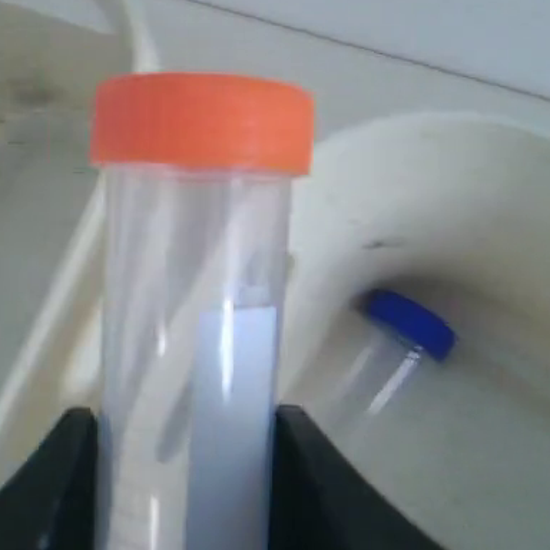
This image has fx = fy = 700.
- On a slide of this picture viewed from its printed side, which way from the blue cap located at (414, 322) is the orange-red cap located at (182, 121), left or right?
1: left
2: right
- 1
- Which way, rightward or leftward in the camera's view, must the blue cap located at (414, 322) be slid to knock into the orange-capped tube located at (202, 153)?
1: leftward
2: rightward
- 1
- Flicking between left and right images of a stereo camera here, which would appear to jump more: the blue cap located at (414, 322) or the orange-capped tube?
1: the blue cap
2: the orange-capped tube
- 2
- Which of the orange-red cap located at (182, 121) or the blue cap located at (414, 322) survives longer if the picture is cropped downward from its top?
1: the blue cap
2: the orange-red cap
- 1
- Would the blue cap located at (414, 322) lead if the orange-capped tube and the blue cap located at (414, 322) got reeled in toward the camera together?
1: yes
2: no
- 2
